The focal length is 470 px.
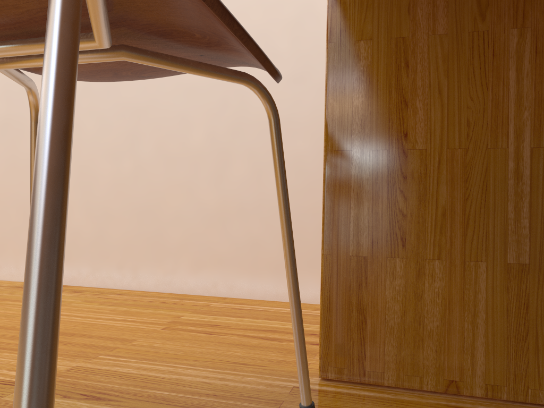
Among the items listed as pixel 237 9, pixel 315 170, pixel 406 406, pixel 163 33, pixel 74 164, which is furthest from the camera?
pixel 74 164

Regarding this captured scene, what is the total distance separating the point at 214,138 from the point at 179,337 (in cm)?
64

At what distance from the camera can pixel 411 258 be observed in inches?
24.1

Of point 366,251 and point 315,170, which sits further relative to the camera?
point 315,170

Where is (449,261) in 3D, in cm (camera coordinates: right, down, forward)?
(23, 7, 60)

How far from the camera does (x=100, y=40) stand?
13.0 inches

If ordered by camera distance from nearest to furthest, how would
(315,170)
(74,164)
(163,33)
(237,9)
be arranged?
(163,33), (315,170), (237,9), (74,164)

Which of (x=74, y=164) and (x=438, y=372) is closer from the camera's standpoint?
(x=438, y=372)

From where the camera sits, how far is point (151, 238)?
1.37 metres

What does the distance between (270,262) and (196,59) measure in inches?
34.8

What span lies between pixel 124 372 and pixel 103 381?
0.14 ft

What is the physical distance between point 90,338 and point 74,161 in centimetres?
78

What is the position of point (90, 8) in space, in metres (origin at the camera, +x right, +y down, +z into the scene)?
(-0.11, -0.12, 0.29)

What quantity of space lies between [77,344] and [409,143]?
24.2 inches

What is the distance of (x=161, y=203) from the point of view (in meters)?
1.36

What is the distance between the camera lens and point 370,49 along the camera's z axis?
64 cm

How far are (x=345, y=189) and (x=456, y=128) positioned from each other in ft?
0.53

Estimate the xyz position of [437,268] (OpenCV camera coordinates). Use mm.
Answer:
(212, 83, 604)

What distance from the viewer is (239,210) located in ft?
4.26

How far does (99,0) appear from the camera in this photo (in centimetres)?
28

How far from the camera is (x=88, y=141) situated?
56.7 inches

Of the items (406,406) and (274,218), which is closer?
(406,406)

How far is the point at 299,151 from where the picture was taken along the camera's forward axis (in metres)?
1.26
